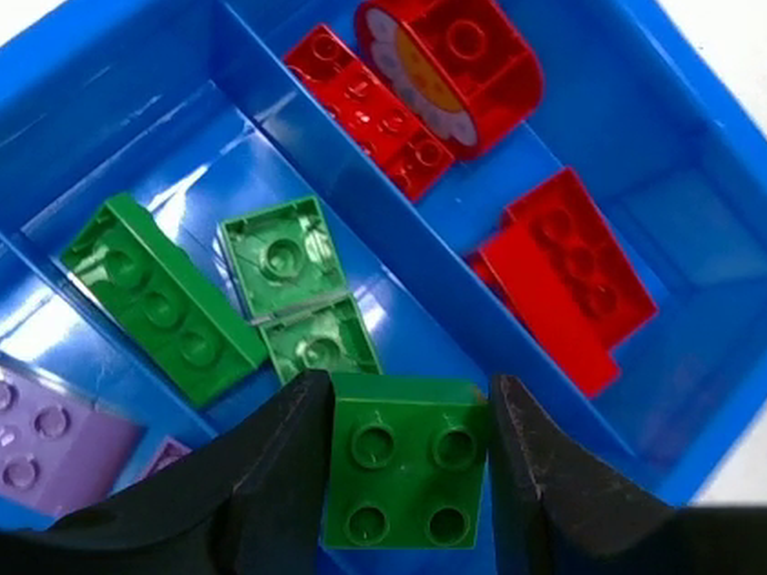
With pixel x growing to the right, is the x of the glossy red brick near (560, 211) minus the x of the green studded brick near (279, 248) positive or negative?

Positive.

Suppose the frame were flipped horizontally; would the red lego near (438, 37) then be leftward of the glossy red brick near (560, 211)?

No.

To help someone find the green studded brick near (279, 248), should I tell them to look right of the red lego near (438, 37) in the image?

No.

